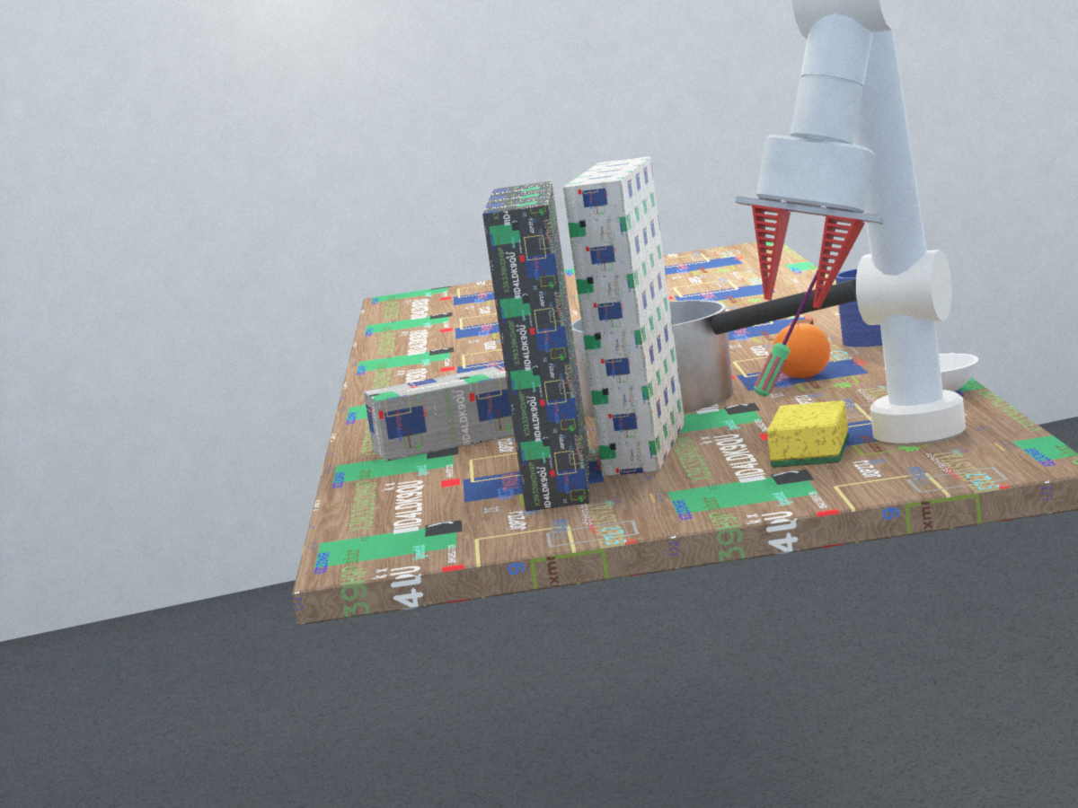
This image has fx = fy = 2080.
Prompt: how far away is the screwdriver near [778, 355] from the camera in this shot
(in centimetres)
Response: ~166 centimetres

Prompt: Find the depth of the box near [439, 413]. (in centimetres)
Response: ~217 centimetres

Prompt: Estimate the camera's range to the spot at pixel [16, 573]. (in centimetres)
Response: ~503 centimetres

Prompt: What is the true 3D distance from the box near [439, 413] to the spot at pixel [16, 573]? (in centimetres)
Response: ~310 centimetres

